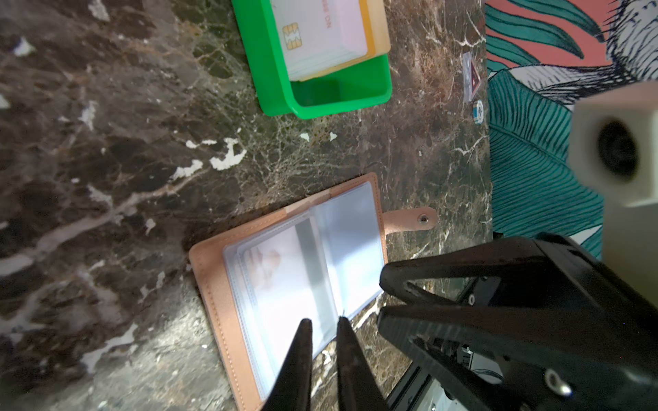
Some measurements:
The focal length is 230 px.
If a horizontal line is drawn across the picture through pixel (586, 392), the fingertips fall above it.
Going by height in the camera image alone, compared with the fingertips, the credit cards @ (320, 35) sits higher.
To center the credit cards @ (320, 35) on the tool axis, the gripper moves 0 in to the right and 4 in up.
